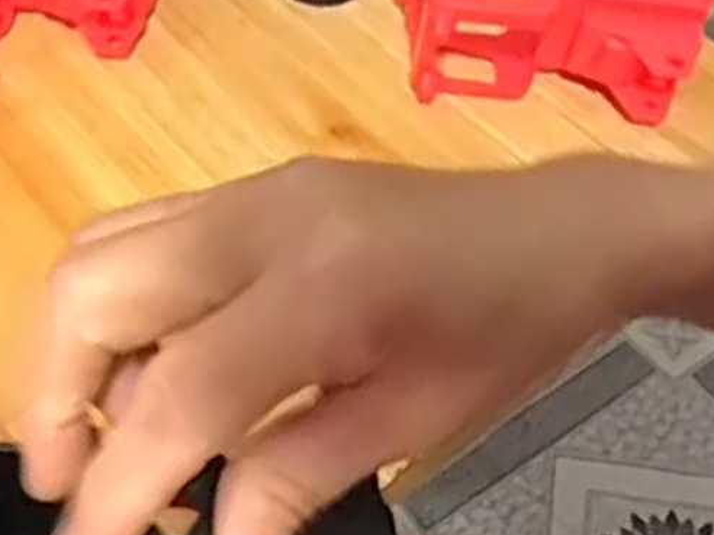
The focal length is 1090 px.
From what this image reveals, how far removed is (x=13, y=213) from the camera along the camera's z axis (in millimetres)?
478

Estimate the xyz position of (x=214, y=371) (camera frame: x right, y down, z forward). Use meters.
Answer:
(-0.026, 0.019, 0.197)

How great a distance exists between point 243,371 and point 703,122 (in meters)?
0.41

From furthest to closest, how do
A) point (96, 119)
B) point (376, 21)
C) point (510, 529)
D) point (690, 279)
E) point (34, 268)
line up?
point (510, 529) → point (376, 21) → point (96, 119) → point (34, 268) → point (690, 279)

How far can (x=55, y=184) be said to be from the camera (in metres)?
0.49

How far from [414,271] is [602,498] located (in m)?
0.87

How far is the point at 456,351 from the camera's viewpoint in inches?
8.48

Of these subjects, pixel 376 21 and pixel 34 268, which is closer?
pixel 34 268

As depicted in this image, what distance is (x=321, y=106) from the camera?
531 millimetres

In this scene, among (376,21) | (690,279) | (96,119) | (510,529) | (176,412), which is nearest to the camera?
(176,412)

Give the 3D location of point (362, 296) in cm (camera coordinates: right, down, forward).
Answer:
(0.1, 0.5, 19.6)

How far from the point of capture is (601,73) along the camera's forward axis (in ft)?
1.74

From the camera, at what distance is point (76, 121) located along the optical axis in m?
0.51

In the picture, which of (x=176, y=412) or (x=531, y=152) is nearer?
(x=176, y=412)

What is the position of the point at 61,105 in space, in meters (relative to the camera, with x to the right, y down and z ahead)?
(-0.142, -0.078, 0.518)

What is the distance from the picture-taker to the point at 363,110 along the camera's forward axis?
1.746 ft

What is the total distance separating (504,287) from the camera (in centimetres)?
21.8

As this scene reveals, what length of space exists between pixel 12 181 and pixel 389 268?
0.33m

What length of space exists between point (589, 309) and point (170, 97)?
339mm

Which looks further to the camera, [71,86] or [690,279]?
[71,86]

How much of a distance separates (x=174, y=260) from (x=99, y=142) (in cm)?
31.3

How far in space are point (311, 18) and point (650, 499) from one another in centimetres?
64.1

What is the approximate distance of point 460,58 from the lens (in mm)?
553
